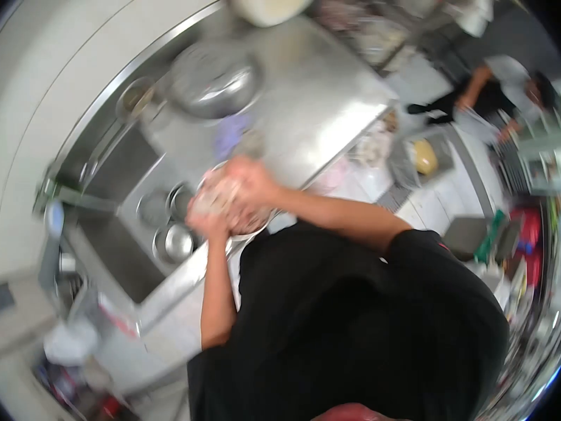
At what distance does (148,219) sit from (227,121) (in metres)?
0.621

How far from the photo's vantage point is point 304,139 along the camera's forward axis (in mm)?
694

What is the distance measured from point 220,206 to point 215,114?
36.7 centimetres

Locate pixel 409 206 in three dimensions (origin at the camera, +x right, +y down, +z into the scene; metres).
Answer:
(1.107, -0.031, 1.605)

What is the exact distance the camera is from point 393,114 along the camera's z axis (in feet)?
4.605

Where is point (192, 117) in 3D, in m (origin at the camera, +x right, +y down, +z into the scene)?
(-0.285, -0.307, 0.619)

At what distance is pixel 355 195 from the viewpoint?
62.33 inches

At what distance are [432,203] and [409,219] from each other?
27.7 cm

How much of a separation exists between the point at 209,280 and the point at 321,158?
0.534 metres

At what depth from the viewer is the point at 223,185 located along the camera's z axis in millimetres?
385

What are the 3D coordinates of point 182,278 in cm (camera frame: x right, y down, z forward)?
(-33.7, 23.8, 66.4)

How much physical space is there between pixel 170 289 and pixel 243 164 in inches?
21.31

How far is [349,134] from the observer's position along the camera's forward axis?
2.777 ft

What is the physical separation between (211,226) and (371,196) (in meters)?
1.456

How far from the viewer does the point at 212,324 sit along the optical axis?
405mm

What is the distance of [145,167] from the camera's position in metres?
0.960

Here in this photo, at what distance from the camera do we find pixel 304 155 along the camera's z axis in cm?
68.9

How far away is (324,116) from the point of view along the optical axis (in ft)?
2.471
